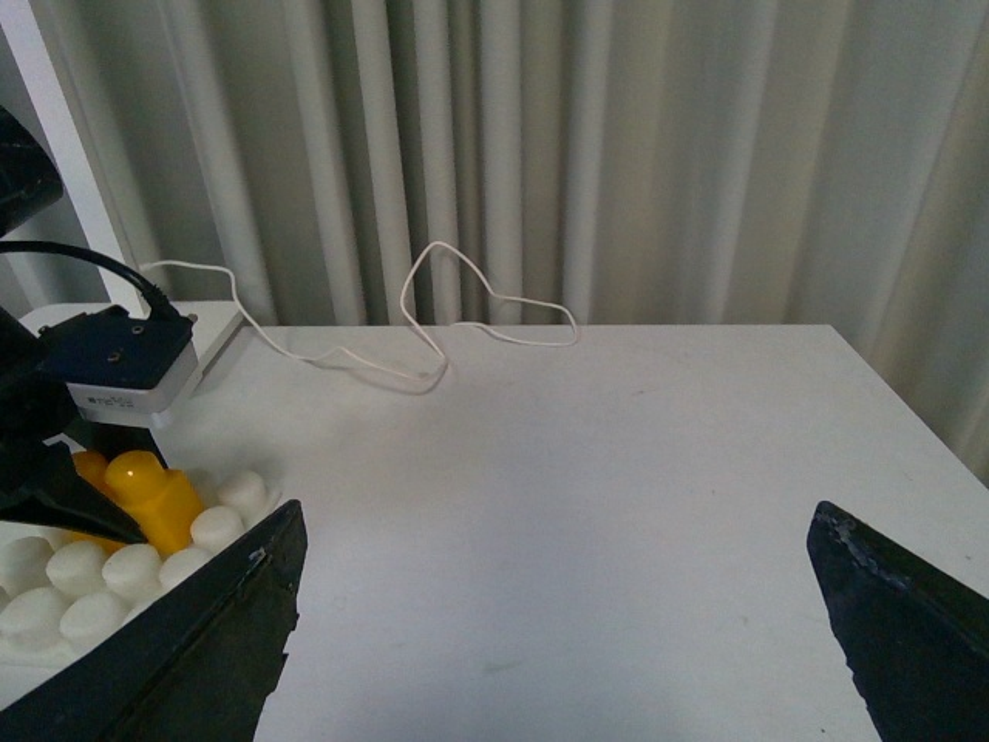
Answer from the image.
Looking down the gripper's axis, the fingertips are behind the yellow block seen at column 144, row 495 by 15 cm.
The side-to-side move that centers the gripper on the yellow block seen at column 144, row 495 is 18 cm left.
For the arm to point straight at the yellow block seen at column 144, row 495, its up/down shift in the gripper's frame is 13 cm down.
